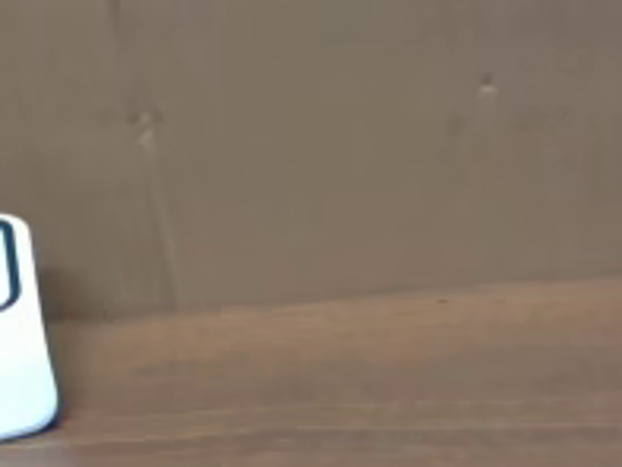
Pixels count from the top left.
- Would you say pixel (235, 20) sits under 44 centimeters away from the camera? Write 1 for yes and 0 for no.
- 0
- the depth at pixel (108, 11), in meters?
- About 0.590 meters from the camera.
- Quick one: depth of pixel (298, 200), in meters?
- I'd say 0.619 meters.
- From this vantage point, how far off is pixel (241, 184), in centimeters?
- Roughly 62.0 centimeters from the viewpoint.
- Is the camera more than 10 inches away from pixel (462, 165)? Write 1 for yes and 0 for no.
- 1
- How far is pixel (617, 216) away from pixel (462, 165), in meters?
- I'd say 0.088 meters.
